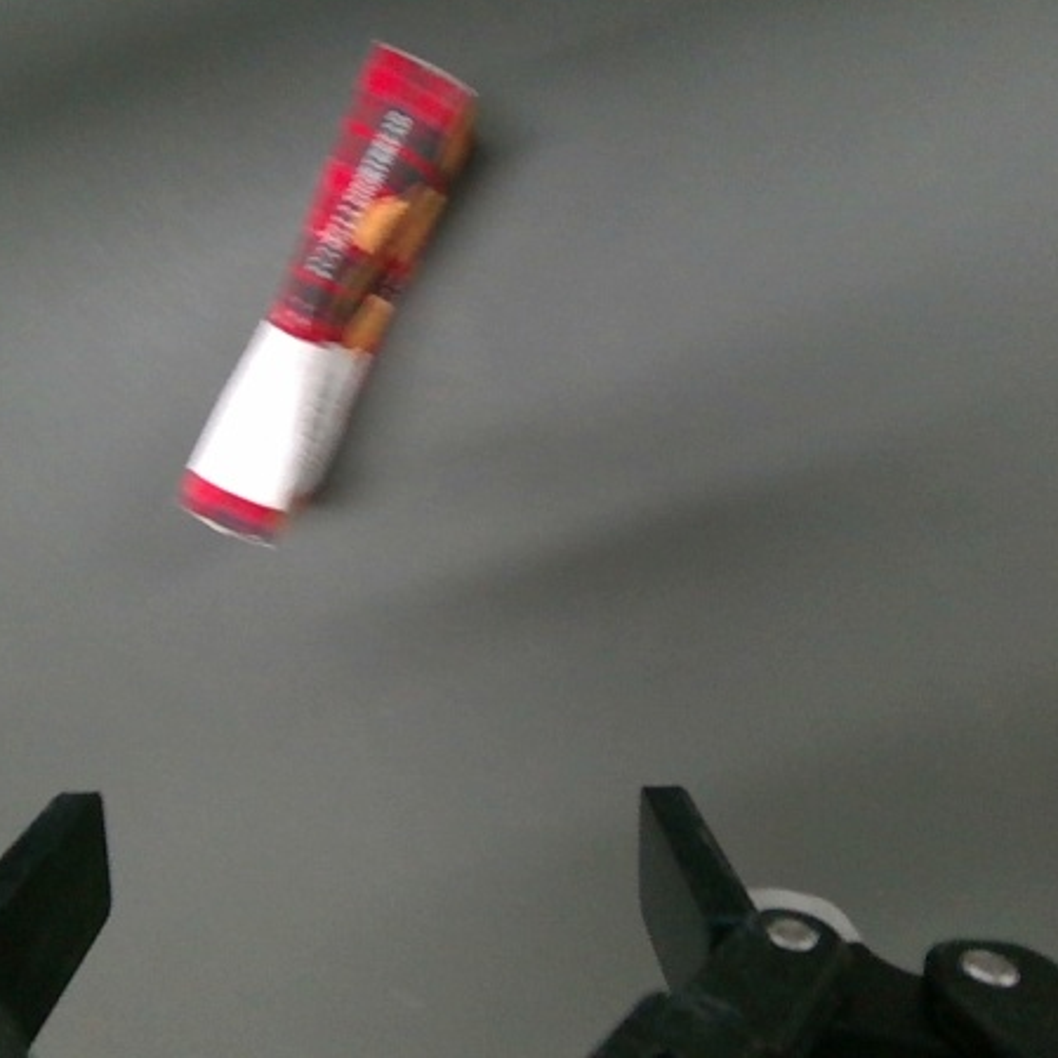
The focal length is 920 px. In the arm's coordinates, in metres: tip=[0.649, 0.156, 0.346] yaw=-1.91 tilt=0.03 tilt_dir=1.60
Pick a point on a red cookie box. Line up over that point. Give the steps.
Red cookie box: at (335, 293)
Where the gripper would land: (425, 490)
Offset right in the picture ≈ -0.032 m
Offset up in the picture ≈ 0.100 m
Picture right, in the arm's axes = (cos(yaw), sin(yaw)) = (cos(-1.91), sin(-1.91)) = (-0.333, -0.943)
Picture up, in the arm's axes = (-sin(yaw), cos(yaw)) = (0.943, -0.333)
Move = offset right × picture right + offset up × picture up = -0.032 × (-0.333, -0.943) + 0.100 × (0.943, -0.333) = (0.105, -0.003) m
Goal = tip + move = (0.649, 0.156) + (0.105, -0.003) = (0.754, 0.153) m
Length of the move = √(0.105² + (-0.003)²) = 0.105 m
Lined up before the move (within 0.02 m)? 0.105 ≥ 0.02, so no
